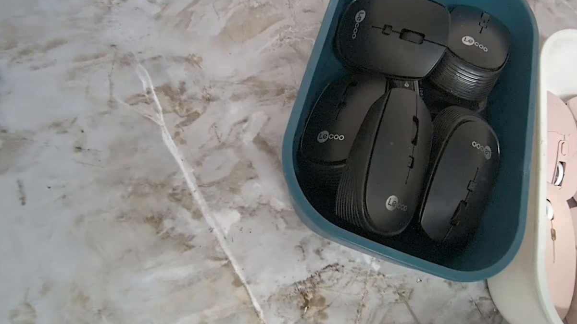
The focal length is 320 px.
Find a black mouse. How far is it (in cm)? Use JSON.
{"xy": [465, 142], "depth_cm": 22.2}
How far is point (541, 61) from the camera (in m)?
0.254
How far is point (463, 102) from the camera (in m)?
0.255
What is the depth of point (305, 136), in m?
0.238
